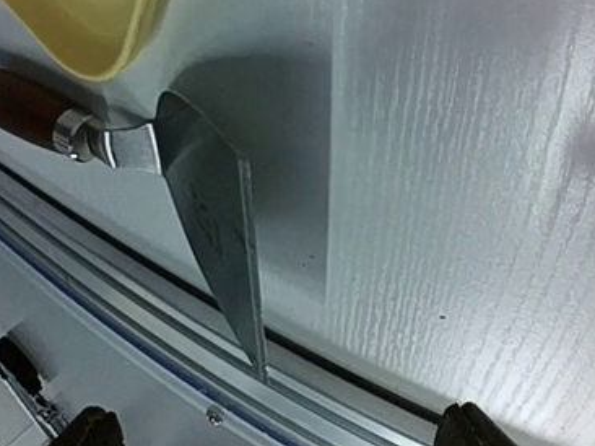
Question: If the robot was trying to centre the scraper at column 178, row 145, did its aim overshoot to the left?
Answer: No.

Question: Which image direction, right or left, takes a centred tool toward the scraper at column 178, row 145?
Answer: Left.

